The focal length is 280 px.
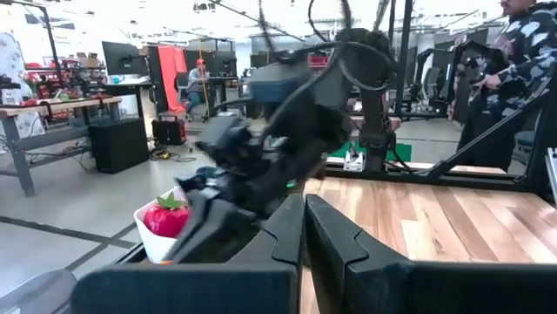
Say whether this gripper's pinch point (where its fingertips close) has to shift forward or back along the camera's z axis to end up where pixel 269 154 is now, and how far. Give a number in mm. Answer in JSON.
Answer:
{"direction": "forward", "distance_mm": 166}

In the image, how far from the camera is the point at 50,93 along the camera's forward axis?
3338 millimetres

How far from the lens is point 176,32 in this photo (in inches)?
201.09

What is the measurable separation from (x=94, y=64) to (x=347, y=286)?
5.23 m

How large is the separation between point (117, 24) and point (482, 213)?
5.91 meters

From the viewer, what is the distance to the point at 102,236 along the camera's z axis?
208.4cm

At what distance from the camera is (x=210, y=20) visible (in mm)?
5030

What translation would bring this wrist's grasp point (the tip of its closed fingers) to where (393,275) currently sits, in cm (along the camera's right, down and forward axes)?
(0.7, -0.1, -6.7)

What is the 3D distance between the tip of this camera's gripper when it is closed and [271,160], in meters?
0.16

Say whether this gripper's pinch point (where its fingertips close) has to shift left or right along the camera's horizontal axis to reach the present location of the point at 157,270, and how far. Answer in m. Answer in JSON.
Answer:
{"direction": "left", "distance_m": 0.025}

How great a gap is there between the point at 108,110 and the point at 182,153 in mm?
1099

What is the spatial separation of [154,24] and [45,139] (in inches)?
117.01

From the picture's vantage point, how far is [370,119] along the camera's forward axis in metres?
0.66

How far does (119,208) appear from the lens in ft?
8.35

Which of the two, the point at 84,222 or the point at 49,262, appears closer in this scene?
the point at 49,262

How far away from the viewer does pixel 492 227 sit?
1.718 ft

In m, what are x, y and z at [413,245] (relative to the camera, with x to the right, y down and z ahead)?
(0.226, 0.146, 0.475)

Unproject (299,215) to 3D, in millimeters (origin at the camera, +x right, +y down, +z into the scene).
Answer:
(6, 17, 84)

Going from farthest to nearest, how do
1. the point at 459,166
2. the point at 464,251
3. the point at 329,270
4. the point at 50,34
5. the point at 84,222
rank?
the point at 50,34, the point at 84,222, the point at 459,166, the point at 464,251, the point at 329,270

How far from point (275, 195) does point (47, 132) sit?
4117 millimetres

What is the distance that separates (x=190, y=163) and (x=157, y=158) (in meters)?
0.58

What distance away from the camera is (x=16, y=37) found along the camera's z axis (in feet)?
12.21

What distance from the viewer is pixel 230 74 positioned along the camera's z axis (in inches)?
205.75

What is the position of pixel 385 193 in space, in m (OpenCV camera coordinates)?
(0.252, 0.081, 0.677)

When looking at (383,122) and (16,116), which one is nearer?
(383,122)

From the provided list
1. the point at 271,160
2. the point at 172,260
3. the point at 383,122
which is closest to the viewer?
the point at 172,260
